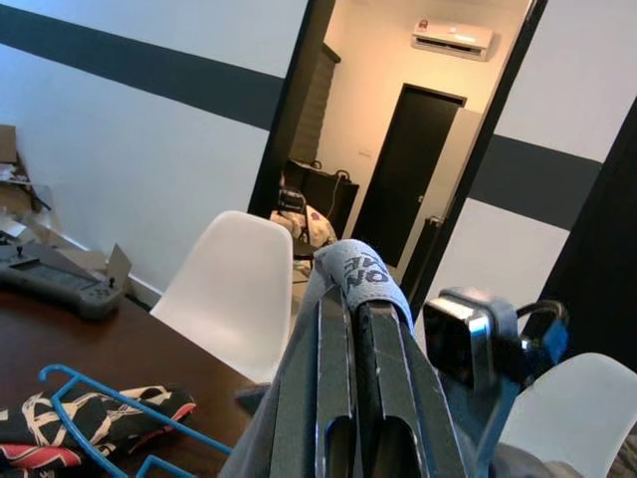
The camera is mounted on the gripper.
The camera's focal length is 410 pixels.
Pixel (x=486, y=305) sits 9in from the camera.
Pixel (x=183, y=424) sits 19in from the camera.
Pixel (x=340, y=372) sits 3in from the camera.
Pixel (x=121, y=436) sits 16in from the camera.
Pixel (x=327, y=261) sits 5in from the camera.
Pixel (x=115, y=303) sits 26in from the camera.
